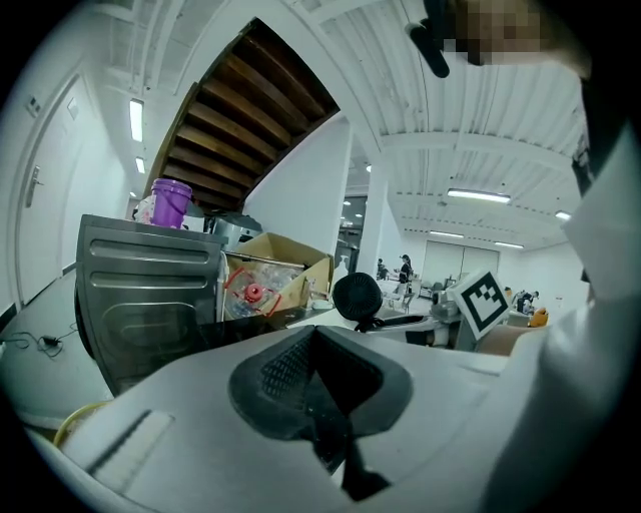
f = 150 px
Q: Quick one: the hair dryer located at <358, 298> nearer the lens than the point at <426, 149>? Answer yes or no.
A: yes
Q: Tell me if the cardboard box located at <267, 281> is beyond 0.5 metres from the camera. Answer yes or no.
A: yes
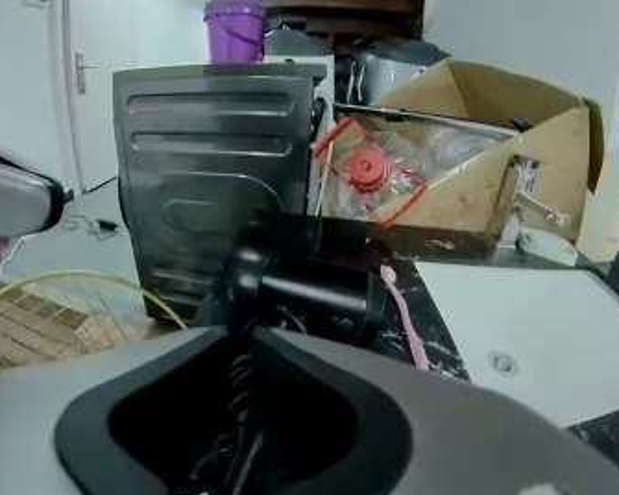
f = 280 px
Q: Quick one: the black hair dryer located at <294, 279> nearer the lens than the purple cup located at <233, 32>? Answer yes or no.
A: yes
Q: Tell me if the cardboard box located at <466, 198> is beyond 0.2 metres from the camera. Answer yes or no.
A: yes
